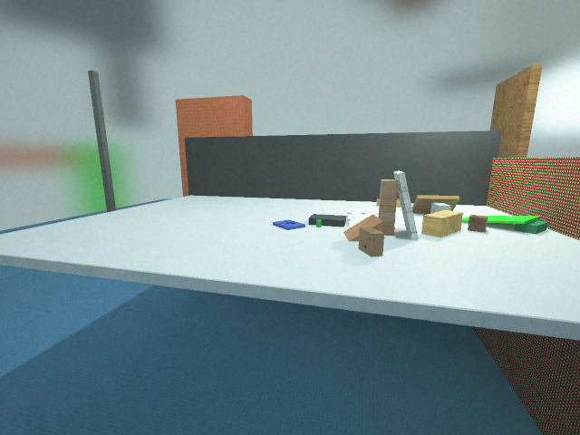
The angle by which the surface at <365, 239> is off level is 90 degrees.
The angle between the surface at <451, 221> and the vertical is 1 degree.
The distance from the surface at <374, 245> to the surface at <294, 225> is 14in.
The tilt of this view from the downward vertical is 78 degrees.
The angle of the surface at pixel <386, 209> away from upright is 0 degrees.
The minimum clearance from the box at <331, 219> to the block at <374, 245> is 9in.
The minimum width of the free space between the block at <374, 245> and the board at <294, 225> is 11in.
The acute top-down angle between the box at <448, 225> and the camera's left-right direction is 38 degrees.
